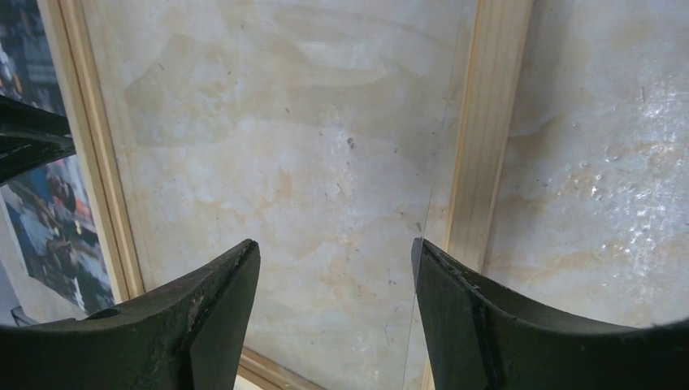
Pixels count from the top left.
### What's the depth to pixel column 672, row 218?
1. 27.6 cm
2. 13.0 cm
2

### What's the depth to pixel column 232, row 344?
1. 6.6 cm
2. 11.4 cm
2

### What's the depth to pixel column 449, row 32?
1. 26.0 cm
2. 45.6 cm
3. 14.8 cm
3

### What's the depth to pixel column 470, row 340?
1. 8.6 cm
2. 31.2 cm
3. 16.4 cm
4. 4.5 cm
1

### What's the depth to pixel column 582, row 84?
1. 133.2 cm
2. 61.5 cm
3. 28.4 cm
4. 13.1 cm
4

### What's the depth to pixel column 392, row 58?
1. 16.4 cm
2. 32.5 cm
1

